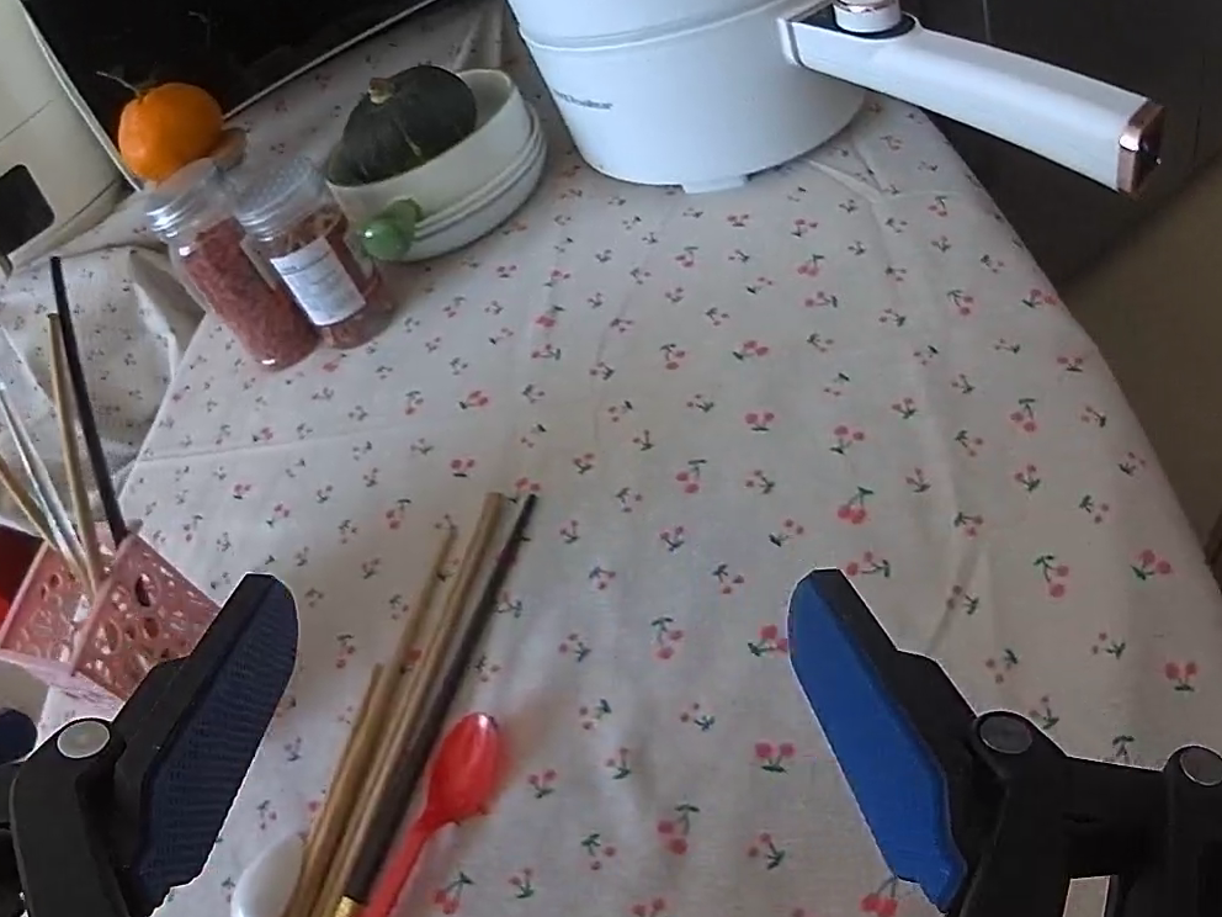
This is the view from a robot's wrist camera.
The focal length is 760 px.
Q1. camera to the red spoon at x=468, y=757 distance pls
Roughly is fine.
A1. The red spoon at x=468, y=757 sits 26 centimeters from the camera.

Q2. For a two-finger grasp, how wide is the spice jar at x=291, y=212? Roughly is fine.
A2. The width across the spice jar at x=291, y=212 works out to 5 centimeters.

Q3. what is distance of the white electric pot at x=695, y=57 to the camera
Roughly is fine.
A3. The depth at the white electric pot at x=695, y=57 is 39 centimeters.

